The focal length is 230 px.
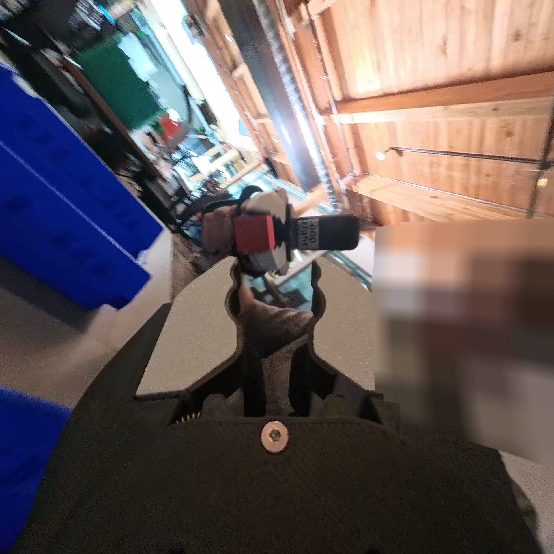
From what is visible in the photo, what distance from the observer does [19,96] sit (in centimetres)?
33.1

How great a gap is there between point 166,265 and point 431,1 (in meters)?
3.242

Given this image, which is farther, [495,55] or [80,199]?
[495,55]

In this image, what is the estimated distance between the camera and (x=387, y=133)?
3.329 meters

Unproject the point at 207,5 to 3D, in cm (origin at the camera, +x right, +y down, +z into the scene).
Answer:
(-137.8, -538.5, 461.7)

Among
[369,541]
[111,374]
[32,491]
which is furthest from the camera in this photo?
[32,491]

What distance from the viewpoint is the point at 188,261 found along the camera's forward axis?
327.5cm

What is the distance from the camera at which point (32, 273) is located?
273 millimetres

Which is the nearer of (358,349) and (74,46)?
(358,349)

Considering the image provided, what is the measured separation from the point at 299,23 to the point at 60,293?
4323mm

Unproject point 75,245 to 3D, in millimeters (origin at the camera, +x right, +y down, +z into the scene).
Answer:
(-232, -37, 267)

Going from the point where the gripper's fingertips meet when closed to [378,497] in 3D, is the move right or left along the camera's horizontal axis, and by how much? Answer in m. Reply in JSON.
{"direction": "right", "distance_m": 0.019}

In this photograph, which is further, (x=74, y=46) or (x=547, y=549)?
(x=74, y=46)

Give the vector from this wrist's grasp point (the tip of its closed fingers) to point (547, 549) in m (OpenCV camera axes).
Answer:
(0.682, 0.695, 0.441)

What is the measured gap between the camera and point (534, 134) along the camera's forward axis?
2.000 metres

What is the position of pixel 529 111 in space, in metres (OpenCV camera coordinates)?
(1.800, -1.179, 1.656)

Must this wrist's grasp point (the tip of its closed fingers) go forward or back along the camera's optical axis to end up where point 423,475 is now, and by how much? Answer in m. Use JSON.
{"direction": "back", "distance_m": 0.100}

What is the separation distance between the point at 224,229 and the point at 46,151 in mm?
348

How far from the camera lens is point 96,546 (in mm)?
37

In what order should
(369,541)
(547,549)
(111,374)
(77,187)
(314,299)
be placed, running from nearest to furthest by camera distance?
1. (369,541)
2. (111,374)
3. (314,299)
4. (77,187)
5. (547,549)

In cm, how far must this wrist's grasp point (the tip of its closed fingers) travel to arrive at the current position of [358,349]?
8.2

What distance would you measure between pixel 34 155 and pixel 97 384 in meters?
0.493

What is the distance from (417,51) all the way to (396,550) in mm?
3631

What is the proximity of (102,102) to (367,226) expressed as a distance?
177.91 inches

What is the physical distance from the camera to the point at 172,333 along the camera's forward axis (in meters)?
0.079

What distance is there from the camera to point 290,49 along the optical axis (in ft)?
10.343

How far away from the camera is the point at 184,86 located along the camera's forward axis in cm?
154.7
